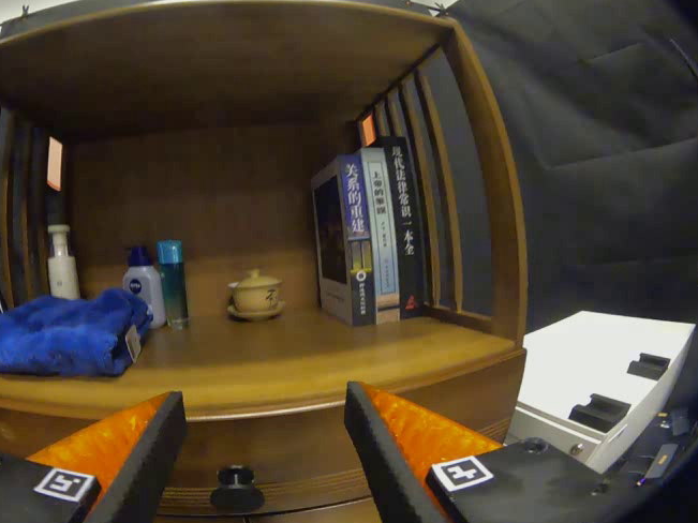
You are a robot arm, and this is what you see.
Input: I'd like to know the distance between the blue towel @ (60, 337) and the small lidded cup @ (255, 293). Give it in cm. Reply in plain English.
Output: I'd say 29.8 cm.
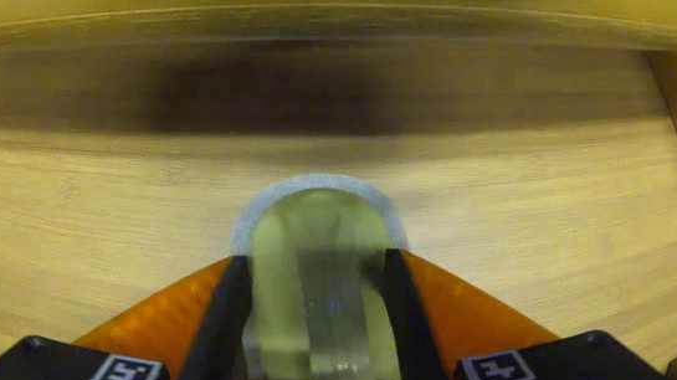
Input: I'd like to know the distance between point (9, 170) and the open wooden drawer @ (75, 226). Give it in cm. Reply in plain English.
Output: I'd say 6.6 cm.
